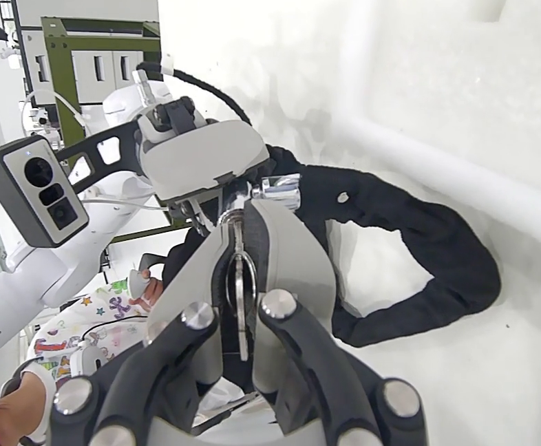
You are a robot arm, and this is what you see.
Measured from the camera, the spot at (102,12) is 150 cm away.
Of the two, the spot at (65,330) and the key at (239,278), the farther is the spot at (65,330).
Weighing the spot at (290,358) against the spot at (311,40) for camera distance, the nearer is the spot at (290,358).
distance from the key at (239,278) to the spot at (290,358) is roughly 4 cm
In camera coordinates, the spot at (389,85) has a depth of 17 cm.
